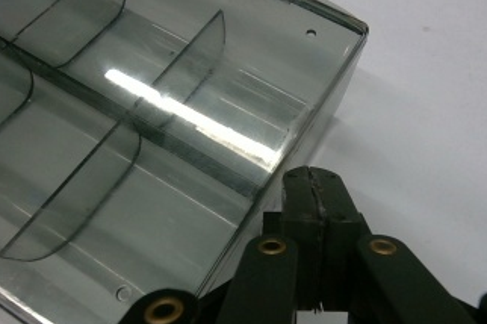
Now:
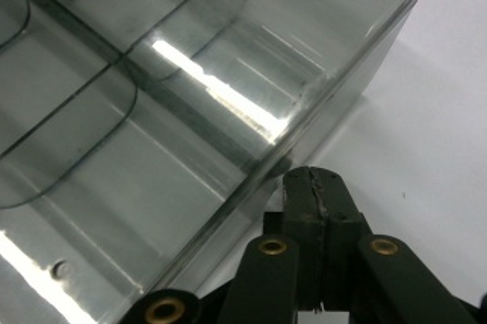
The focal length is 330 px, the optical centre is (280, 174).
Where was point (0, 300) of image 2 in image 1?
out of view
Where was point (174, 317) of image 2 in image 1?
on the gripper
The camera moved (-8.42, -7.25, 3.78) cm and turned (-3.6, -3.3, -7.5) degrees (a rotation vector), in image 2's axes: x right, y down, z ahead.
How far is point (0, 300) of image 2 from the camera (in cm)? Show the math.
In image 1: out of view, so can't triangulate
Estimated depth ≈ 8.9 cm
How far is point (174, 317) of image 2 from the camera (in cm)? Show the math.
In image 1: it moves with the camera, so can't triangulate
Estimated depth ≈ 5.4 cm
